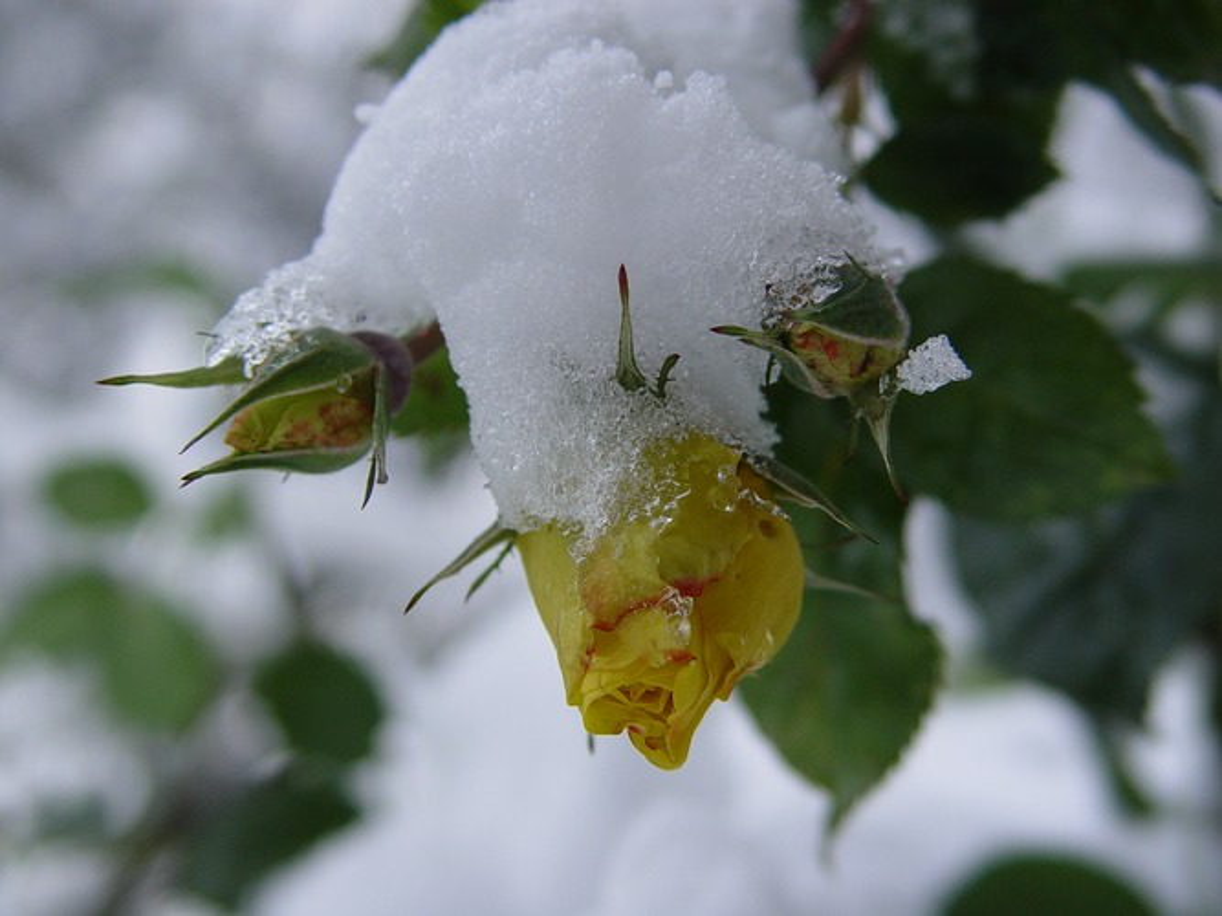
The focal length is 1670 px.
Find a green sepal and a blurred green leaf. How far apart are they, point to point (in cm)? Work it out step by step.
Green sepal: at (299, 370), depth ≈ 18.8 cm
Blurred green leaf: at (843, 631), depth ≈ 24.7 cm
Difference across the image ≈ 7.8 cm
Depth difference = 24.7 - 18.8 = 5.9 cm
Distance = sqrt(difference across the image^2 + depth difference^2) = sqrt(7.8^2 + 5.9^2) = 9.8 cm
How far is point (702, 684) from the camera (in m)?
0.170
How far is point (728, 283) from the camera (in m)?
0.190
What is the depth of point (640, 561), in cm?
17.0
